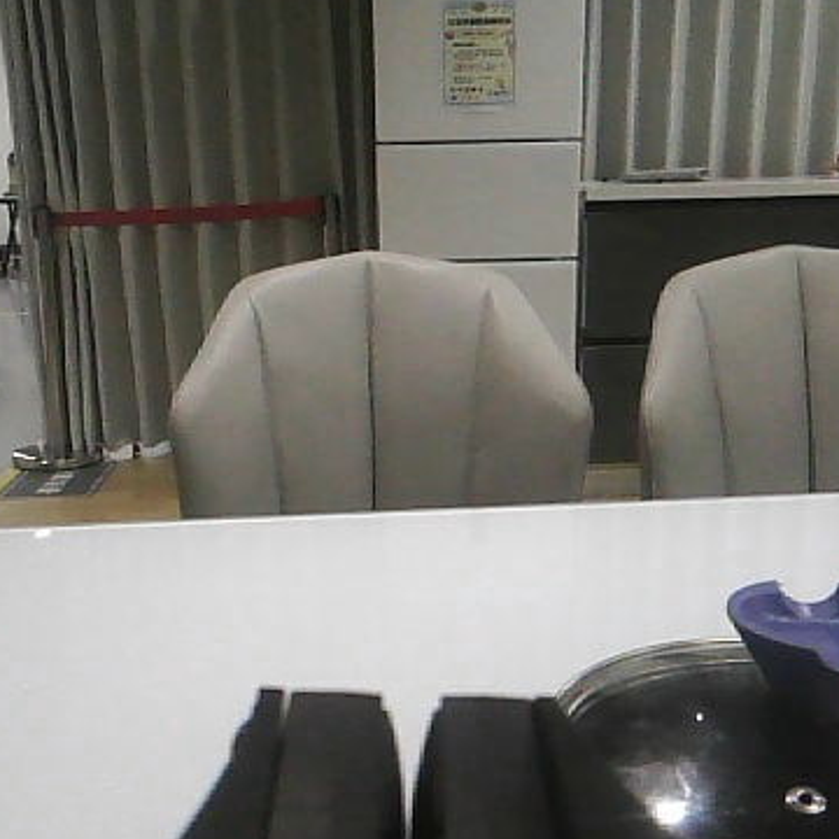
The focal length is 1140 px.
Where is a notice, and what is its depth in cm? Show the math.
Position in the image: (481, 50)
Edge pixels: (443, 54), (516, 54)
Apparent size = 516 - 443 = 73 px
Actual size ≈ 19.0 cm
Depth = focal length · actual size / apparent size = 1140 · 19.0 / 73 = 296.7 cm
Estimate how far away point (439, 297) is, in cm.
137.4
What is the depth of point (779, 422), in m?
1.386
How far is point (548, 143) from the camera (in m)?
3.055
